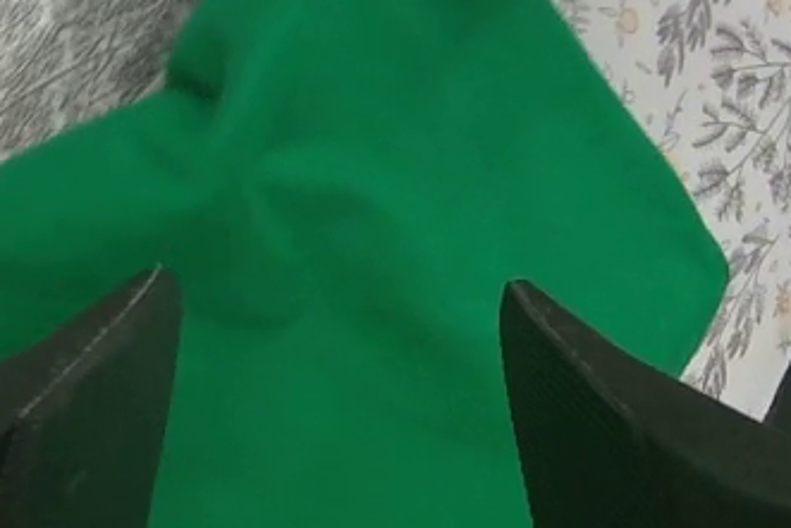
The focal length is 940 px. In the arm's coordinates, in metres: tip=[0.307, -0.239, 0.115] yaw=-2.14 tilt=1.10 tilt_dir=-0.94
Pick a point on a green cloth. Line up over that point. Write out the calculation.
Green cloth: at (383, 137)
Going straight down, the gripper lands at: (103, 288)
Error right in the picture ≈ 0.061 m
Error up in the picture ≈ 0.039 m
Picture right, in the arm's axes = (cos(yaw), sin(yaw)) = (cos(-2.14), sin(-2.14)) = (-0.539, -0.842)
Picture up, in the arm's axes = (-sin(yaw), cos(yaw)) = (0.842, -0.539)
Move = error right · picture right + error up · picture up = 0.061 · (-0.539, -0.842) + 0.039 · (0.842, -0.539) = (0.000, -0.072) m
Target = tip + move = (0.307, -0.239) + (0.000, -0.072) = (0.307, -0.311) m
Length of the move = √(0.000² + (-0.072)²) = 0.072 m
Lined up before moving (within 0.02 m)? 0.072 ≥ 0.02, so no
